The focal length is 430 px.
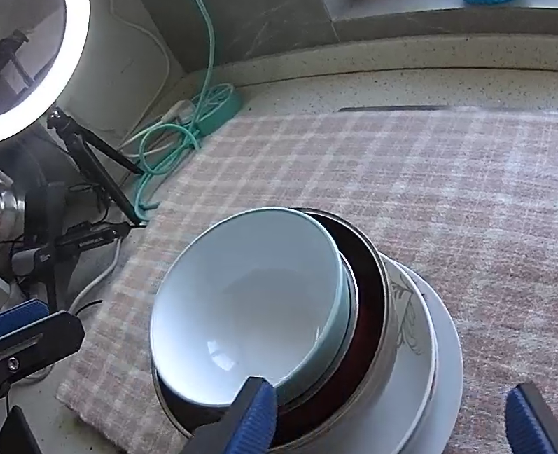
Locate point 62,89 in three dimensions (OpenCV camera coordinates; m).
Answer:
(-0.302, -0.188, 0.515)

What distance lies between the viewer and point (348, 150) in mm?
449

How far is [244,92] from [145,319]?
457 millimetres

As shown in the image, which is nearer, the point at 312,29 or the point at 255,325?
the point at 255,325

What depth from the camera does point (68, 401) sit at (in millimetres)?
417

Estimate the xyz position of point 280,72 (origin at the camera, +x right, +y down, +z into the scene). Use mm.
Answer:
(-7, -259, 700)

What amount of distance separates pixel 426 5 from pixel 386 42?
0.258 ft

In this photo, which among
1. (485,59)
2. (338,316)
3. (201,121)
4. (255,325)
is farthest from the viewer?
(201,121)

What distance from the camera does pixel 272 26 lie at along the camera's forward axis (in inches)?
25.40

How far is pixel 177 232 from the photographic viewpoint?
19.62 inches

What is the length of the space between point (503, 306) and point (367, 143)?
9.32 inches

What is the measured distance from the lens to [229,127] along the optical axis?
1.969 feet

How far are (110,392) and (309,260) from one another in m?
0.302

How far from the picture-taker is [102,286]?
56.8 cm

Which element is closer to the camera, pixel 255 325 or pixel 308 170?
pixel 255 325

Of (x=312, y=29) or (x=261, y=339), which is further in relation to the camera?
(x=312, y=29)

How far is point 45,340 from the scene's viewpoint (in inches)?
6.74

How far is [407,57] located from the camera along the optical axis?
0.557 metres

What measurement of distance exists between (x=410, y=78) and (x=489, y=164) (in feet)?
0.838

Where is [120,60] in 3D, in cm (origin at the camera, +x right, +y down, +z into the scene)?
(-30.3, -30.2, 71.4)

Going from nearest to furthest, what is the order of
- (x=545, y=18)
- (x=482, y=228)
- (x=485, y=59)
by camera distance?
(x=482, y=228)
(x=545, y=18)
(x=485, y=59)

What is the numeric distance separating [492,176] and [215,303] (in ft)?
0.834

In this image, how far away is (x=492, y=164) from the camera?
0.347 m
